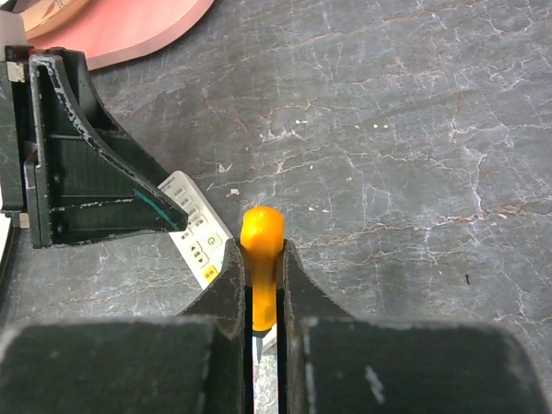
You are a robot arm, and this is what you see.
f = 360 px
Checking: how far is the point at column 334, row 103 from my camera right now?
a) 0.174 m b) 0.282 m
b
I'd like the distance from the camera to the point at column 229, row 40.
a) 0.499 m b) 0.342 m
b
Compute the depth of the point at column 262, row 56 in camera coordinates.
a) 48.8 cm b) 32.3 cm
b
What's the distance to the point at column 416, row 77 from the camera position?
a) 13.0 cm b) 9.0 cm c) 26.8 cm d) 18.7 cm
c
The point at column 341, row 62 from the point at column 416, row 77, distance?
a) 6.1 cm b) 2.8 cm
a
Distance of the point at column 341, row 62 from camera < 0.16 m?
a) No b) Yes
a
